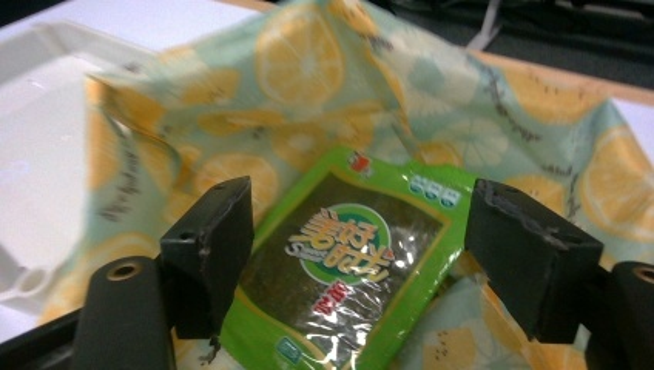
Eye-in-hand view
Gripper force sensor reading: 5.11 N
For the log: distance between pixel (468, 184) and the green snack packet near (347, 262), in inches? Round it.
3 inches

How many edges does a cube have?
Twelve edges

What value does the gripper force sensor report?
The gripper force sensor reports 5.11 N.

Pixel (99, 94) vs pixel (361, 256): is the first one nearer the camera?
yes

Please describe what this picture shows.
The picture shows a shiny snack packet lying on a fruit-patterned cloth between two dark gripper fingers, with a white plastic container at the left.

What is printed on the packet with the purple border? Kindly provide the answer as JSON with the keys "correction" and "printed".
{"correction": "The border of the packet is green, not purple.", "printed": "A logo with large Chinese characters"}

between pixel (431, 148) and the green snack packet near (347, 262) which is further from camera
pixel (431, 148)

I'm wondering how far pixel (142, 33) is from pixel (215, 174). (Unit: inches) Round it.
13 inches

